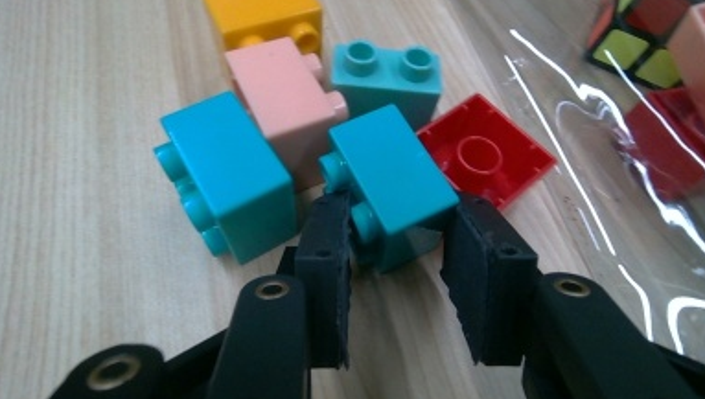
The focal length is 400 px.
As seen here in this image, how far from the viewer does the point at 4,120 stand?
0.425 ft

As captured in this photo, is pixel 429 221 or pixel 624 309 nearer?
pixel 429 221

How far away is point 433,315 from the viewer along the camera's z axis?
0.11m

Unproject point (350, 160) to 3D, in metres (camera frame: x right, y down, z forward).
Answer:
(0.000, -0.008, 0.084)

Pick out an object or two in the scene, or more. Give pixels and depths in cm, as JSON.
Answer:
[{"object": "teal block", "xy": [392, 182], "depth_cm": 8.2}]

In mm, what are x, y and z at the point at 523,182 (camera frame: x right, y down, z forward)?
(47, -5, 109)

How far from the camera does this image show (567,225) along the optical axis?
127mm

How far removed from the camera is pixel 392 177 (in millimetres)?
83

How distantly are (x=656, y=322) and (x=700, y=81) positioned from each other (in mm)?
75

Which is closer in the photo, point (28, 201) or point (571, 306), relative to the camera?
point (571, 306)

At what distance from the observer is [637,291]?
0.387 feet

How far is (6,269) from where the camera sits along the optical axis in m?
0.11

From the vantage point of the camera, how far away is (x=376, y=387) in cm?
10.1

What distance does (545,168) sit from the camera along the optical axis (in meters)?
0.11

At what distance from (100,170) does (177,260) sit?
0.132 ft

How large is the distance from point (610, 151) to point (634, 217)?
0.088 ft

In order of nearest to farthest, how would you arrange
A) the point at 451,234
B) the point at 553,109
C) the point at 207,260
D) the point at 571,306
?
the point at 571,306
the point at 451,234
the point at 207,260
the point at 553,109

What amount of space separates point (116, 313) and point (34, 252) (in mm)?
30
